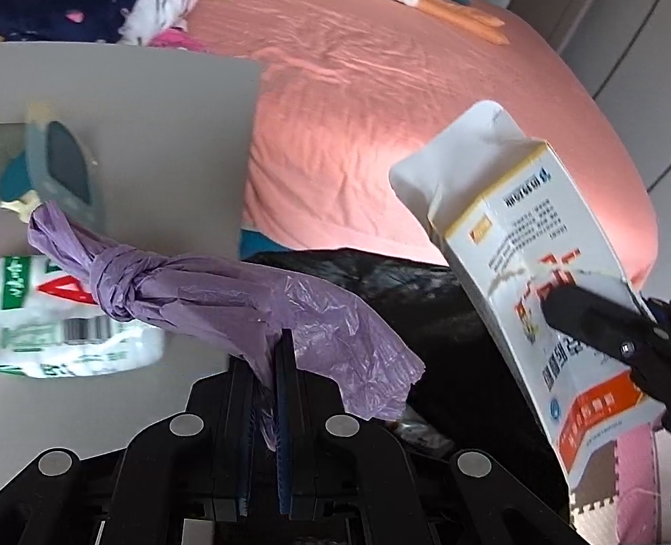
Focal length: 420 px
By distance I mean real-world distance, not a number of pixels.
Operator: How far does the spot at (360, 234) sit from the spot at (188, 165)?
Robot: 77.0 cm
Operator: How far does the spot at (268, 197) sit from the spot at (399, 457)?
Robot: 87.4 cm
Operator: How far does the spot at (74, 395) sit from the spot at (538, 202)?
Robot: 22.7 cm
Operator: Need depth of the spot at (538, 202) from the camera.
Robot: 13.4 cm
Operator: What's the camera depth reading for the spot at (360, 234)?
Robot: 102.8 cm
